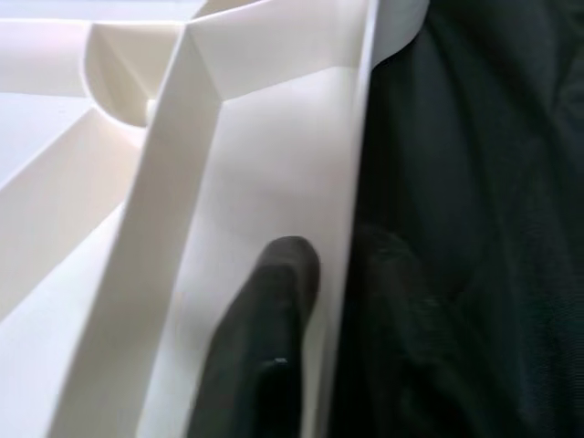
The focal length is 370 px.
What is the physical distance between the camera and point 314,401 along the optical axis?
7.8cm

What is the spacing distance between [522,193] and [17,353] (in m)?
0.18

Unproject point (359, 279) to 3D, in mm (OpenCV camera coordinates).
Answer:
(13, 12, 74)

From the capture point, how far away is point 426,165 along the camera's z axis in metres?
0.14

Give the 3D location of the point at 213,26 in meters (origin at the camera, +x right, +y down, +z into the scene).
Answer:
(-0.031, -0.074, 0.143)

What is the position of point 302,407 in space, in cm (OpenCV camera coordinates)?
(0.1, 3.3, 6.4)

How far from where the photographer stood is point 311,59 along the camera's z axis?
0.15 m

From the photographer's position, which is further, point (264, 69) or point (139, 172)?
point (264, 69)

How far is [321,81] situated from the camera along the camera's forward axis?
15.7 cm

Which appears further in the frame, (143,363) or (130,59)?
(130,59)

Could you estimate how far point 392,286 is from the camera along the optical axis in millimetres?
66

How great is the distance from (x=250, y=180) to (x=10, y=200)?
0.08m

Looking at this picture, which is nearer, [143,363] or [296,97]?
[143,363]

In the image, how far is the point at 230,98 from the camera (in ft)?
0.54

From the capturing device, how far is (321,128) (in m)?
0.15

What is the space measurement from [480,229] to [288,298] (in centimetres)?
8.6

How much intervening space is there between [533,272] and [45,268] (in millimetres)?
165

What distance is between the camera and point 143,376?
0.358ft

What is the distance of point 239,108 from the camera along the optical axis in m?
0.16

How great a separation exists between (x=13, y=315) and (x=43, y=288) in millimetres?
12

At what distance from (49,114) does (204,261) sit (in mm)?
109
